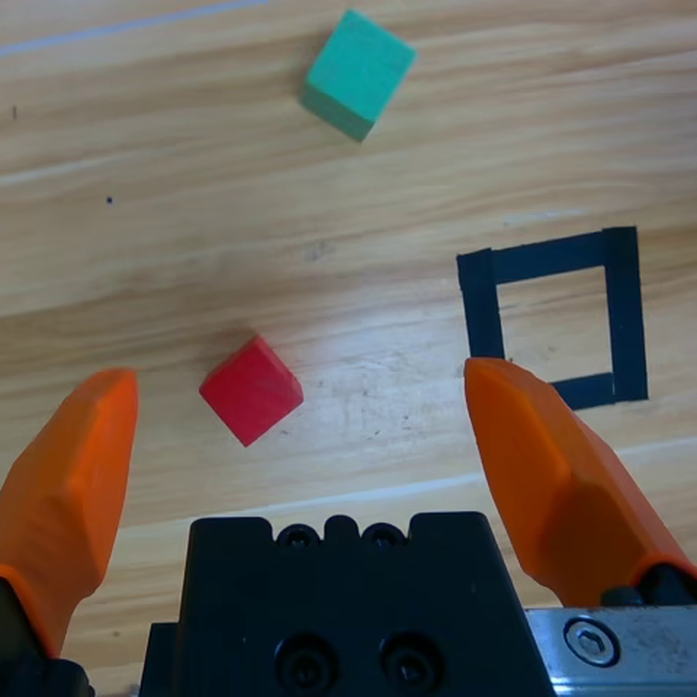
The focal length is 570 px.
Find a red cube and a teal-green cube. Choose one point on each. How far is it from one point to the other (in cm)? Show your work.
Red cube: pixel (254, 391), depth ≈ 29.7 cm
Teal-green cube: pixel (357, 73), depth ≈ 27.3 cm
Gap across the image ≈ 16.3 cm
Depth gap = 29.7 - 27.3 = 2.4 cm
Total distance = √(gap across the image² + depth gap²) = √(16.3² + 2.4²) = 16.5 cm
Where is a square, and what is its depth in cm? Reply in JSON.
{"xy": [612, 247], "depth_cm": 32.3}
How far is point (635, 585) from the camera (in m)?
0.084
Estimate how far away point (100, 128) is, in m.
0.318
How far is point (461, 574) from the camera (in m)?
0.072
